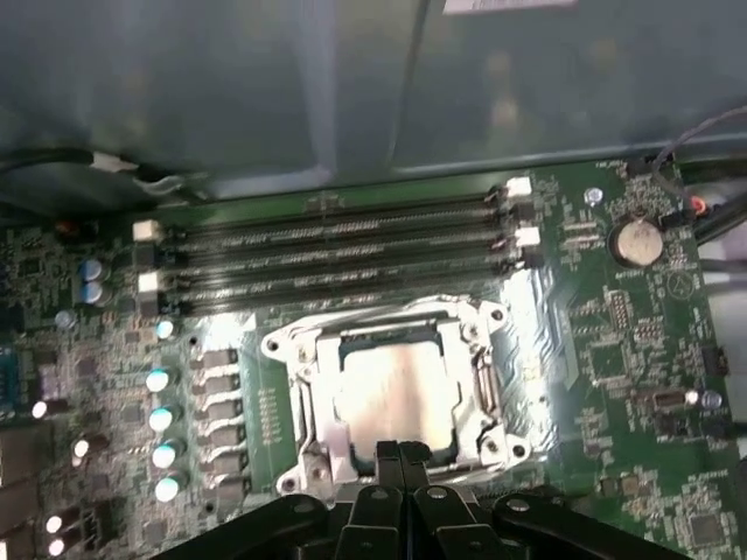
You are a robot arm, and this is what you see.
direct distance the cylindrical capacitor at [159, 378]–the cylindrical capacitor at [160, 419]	1.6 cm.
